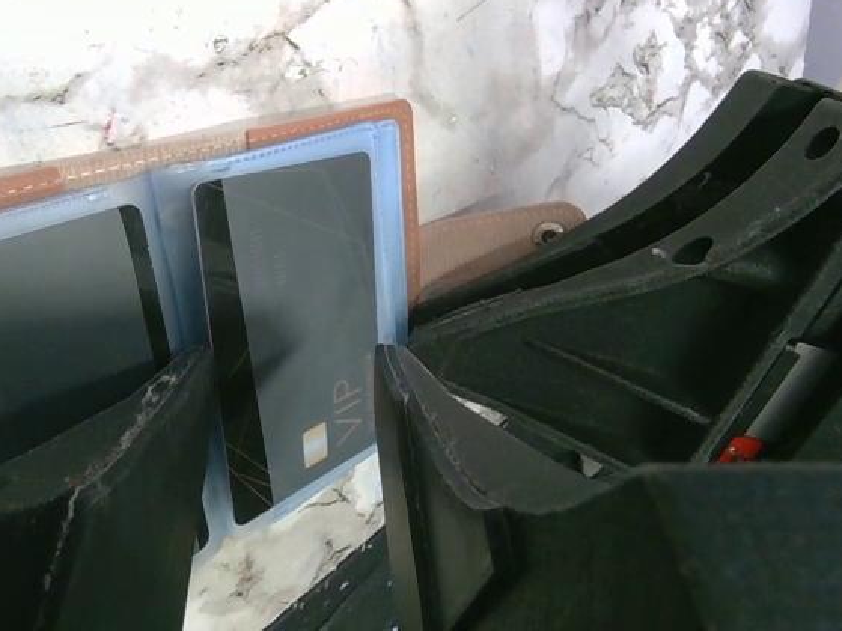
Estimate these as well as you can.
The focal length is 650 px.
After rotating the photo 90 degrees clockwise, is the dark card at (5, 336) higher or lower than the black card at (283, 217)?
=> Higher.
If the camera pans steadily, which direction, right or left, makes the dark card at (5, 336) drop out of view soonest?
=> Right.
